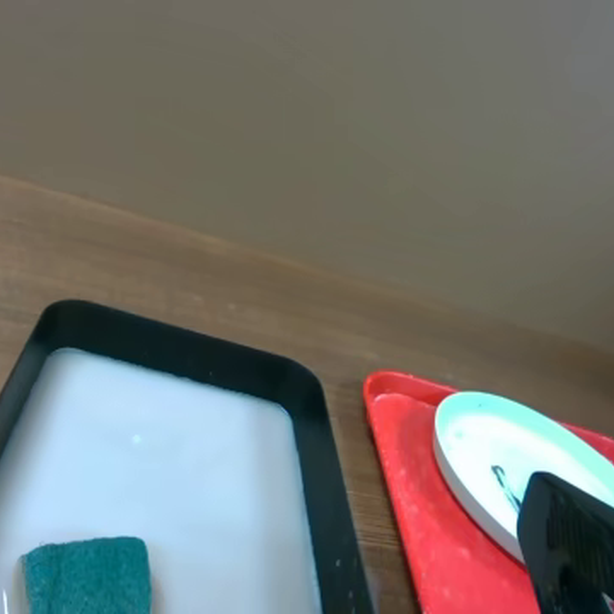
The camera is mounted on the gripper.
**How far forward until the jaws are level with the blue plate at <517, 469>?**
About 263 mm

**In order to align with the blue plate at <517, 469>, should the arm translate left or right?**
Right

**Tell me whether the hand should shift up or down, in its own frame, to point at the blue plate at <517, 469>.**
Down

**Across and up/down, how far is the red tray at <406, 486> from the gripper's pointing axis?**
Right 108 mm, down 200 mm

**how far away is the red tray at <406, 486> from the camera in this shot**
About 373 mm

